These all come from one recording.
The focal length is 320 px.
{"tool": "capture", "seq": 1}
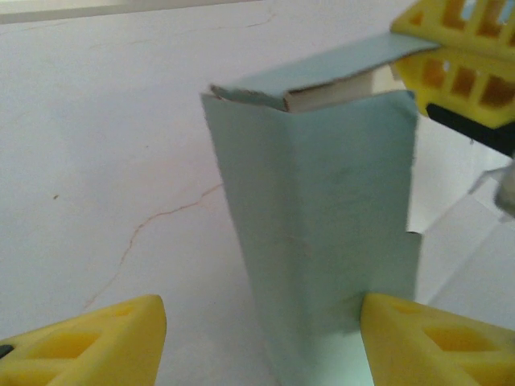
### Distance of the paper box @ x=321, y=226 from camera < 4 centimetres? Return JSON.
{"estimate": false}

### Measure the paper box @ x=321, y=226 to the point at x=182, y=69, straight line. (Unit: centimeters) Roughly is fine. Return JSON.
{"estimate_cm": 28}

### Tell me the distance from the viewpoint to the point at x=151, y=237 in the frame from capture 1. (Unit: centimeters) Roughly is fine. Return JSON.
{"estimate_cm": 19}

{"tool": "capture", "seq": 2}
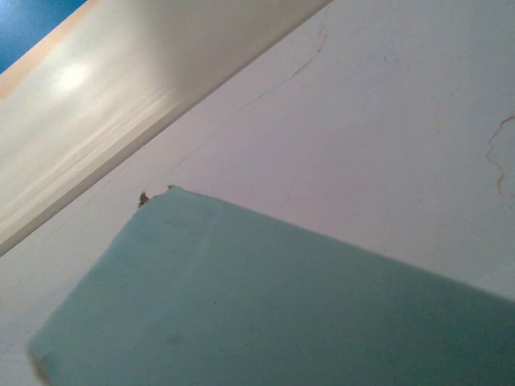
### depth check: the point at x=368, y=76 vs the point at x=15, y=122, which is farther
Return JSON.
{"estimate": "point at x=15, y=122"}

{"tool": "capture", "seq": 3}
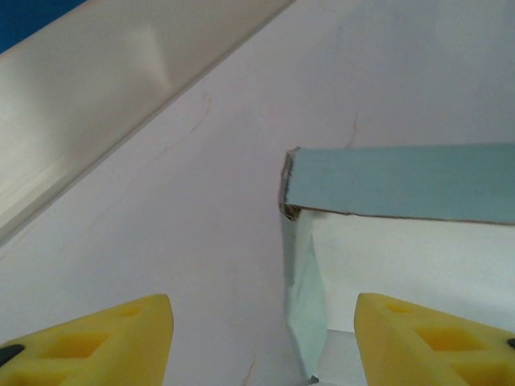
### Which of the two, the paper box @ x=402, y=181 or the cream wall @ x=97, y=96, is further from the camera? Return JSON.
{"estimate": "cream wall"}

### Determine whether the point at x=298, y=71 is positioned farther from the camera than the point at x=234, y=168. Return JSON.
{"estimate": true}

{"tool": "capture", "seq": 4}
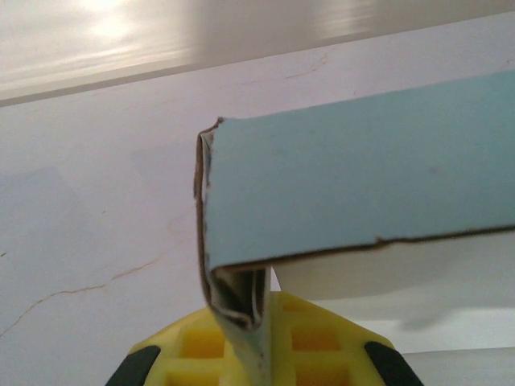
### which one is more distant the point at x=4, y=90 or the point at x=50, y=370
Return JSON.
{"estimate": "point at x=4, y=90"}

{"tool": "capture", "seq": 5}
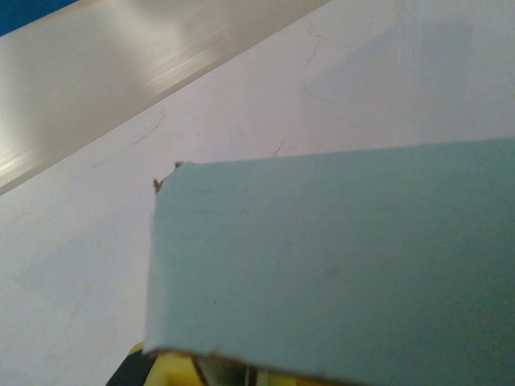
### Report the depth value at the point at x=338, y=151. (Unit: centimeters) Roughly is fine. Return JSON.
{"estimate_cm": 24}

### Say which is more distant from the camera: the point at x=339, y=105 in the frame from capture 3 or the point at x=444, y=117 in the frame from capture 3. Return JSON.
{"estimate": "point at x=339, y=105 in the frame from capture 3"}

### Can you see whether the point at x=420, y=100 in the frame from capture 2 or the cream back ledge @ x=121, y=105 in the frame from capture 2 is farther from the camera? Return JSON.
{"estimate": "cream back ledge @ x=121, y=105 in the frame from capture 2"}

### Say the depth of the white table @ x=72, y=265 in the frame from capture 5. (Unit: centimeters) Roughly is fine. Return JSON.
{"estimate_cm": 24}

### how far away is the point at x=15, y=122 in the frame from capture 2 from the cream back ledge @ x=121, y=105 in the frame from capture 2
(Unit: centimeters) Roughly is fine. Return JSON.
{"estimate_cm": 11}

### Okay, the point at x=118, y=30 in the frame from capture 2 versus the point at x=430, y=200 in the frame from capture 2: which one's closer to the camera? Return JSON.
{"estimate": "point at x=430, y=200 in the frame from capture 2"}

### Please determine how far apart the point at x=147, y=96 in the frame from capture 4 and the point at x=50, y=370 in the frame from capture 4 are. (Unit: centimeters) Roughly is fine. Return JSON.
{"estimate_cm": 29}

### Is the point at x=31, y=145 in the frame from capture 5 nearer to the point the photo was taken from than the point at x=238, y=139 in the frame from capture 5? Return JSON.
{"estimate": false}

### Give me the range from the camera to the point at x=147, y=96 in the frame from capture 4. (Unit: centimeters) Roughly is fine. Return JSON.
{"estimate_cm": 36}

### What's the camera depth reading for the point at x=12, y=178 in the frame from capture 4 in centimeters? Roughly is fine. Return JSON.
{"estimate_cm": 28}

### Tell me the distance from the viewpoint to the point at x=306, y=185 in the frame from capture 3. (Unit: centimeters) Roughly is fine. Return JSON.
{"estimate_cm": 10}

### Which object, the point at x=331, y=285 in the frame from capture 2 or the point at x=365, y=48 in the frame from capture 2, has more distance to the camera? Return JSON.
{"estimate": "point at x=365, y=48 in the frame from capture 2"}

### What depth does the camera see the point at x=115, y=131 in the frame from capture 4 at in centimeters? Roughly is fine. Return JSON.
{"estimate_cm": 31}

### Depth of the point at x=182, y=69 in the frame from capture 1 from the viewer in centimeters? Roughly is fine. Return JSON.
{"estimate_cm": 31}

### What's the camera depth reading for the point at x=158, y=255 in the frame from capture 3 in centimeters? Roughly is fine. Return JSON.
{"estimate_cm": 27}

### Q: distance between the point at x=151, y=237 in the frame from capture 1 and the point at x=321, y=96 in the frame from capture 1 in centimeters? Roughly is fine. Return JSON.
{"estimate_cm": 15}

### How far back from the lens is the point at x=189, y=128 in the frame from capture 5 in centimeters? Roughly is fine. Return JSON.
{"estimate_cm": 34}

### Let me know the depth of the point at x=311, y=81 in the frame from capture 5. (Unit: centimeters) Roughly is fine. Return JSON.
{"estimate_cm": 33}

